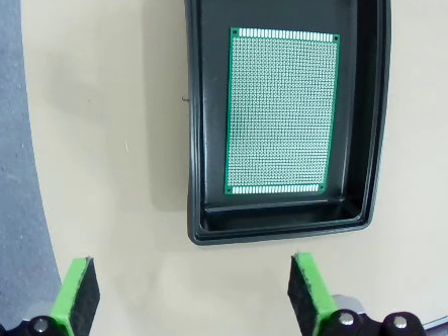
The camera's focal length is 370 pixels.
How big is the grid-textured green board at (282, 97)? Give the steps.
Actual span ≈ 11.9 cm
Edges: (280, 192), (285, 30)
Apparent span = √((285 - 280)² + (192 - 30)²) = 162 px
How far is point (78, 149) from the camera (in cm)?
25.2
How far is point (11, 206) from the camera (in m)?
1.179
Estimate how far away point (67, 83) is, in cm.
23.7
